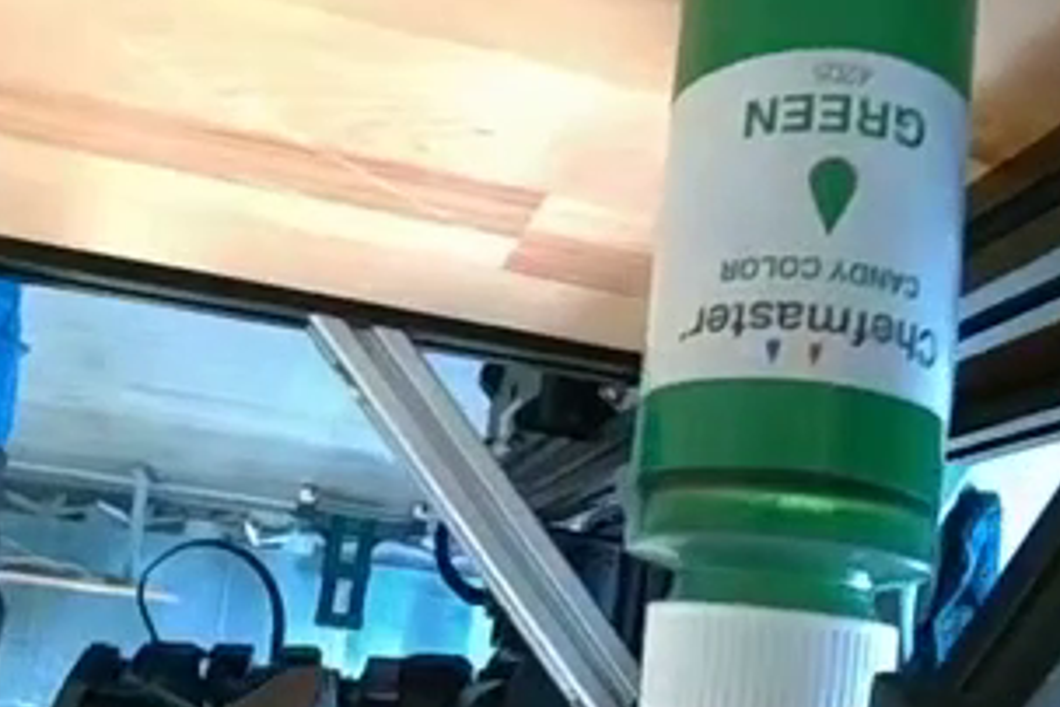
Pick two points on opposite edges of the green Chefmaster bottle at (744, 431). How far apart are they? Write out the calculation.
Physical span ≈ 3.3 cm
Endpoints: (637, 420), (943, 454)
Span in the image = √((943 − 637)² + (454 − 420)²) = 308 px
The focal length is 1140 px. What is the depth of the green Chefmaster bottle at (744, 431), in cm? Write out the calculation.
Distance from the camera = focal length × physical span ÷ span in the image = 1140 × 3.3 ÷ 308 = 12.2 cm
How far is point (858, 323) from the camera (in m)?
0.12
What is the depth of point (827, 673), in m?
0.12
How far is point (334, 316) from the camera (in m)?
0.32
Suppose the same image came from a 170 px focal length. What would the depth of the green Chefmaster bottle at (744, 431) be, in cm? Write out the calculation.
Distance from the camera = focal length × physical span ÷ span in the image = 170 × 3.3 ÷ 308 = 1.8 cm
